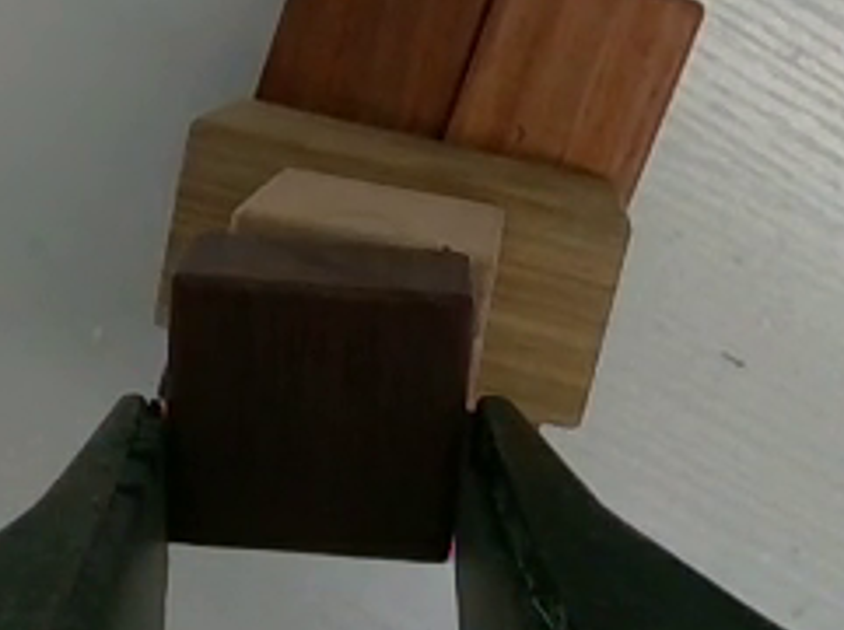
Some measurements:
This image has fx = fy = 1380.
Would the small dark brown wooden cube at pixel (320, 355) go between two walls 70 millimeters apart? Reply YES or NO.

YES

